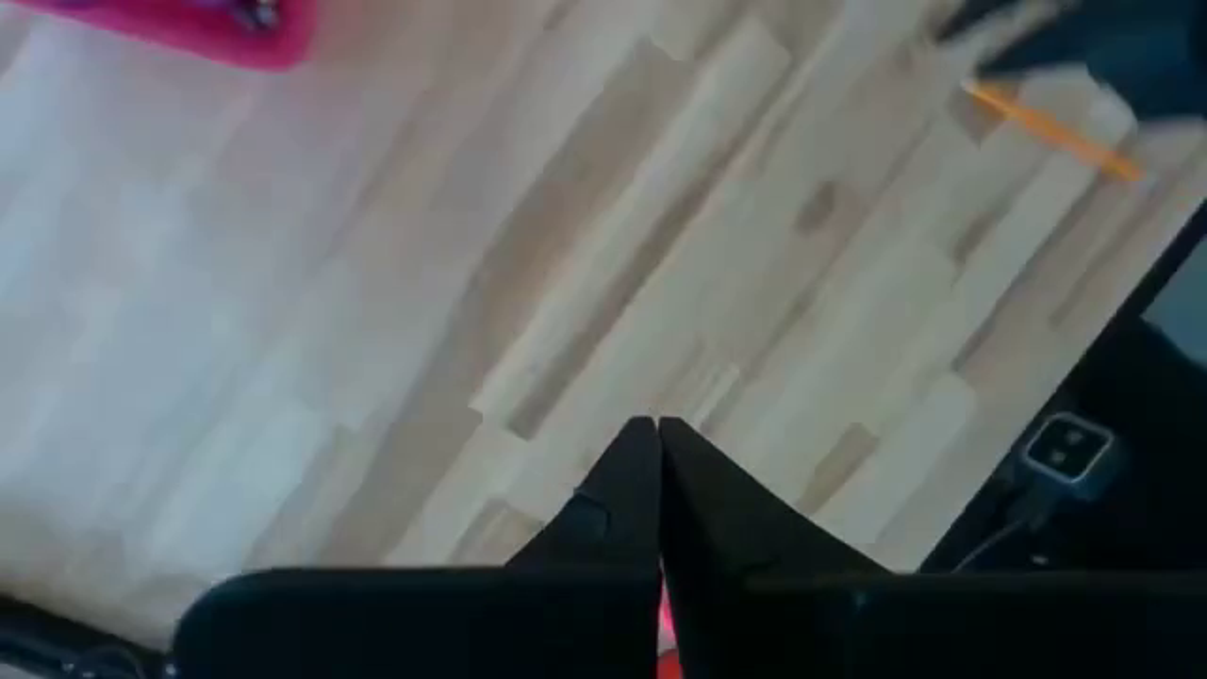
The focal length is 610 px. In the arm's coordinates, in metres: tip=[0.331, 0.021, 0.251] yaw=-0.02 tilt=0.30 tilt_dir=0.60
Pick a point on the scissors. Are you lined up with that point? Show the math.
Scissors: at (1134, 38)
Going straight down, the gripper lands at: (520, 302)
Gap right in the picture ≈ 0.245 m
Gap up in the picture ≈ 0.119 m
Picture right, in the arm's axes = (cos(yaw), sin(yaw)) = (cos(-0.02), sin(-0.02)) = (1.000, -0.020)
Picture up, in the arm's axes = (-sin(yaw), cos(yaw)) = (0.020, 1.000)
Move = gap right × picture right + gap up × picture up = 0.245 × (1.000, -0.020) + 0.119 × (0.020, 1.000) = (0.247, 0.114) m
Goal = tip + move = (0.331, 0.021) + (0.247, 0.114) = (0.578, 0.135) m
Distance to move = √(0.247² + 0.114²) = 0.272 m
Lined up (within 0.02 m)? 0.272 ≥ 0.02, so no
